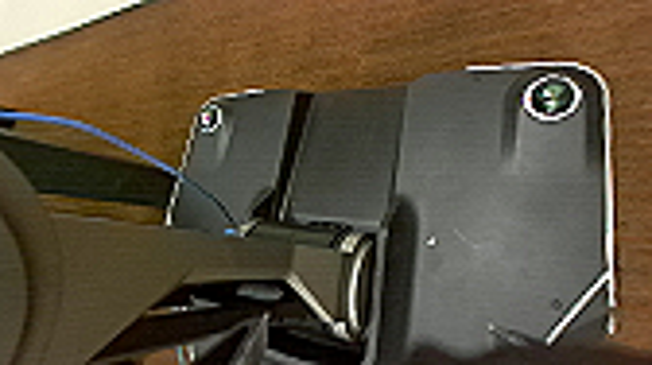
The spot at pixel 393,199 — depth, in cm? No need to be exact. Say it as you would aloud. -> forty-six centimetres
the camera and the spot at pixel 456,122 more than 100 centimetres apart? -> no
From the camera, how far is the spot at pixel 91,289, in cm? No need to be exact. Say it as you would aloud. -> fifteen centimetres
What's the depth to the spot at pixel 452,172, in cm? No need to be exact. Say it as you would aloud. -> forty-four centimetres
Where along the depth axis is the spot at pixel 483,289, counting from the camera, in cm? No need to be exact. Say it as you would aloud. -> thirty-nine centimetres
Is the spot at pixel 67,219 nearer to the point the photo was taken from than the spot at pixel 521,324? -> yes
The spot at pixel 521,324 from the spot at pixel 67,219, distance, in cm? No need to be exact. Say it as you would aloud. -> forty-one centimetres
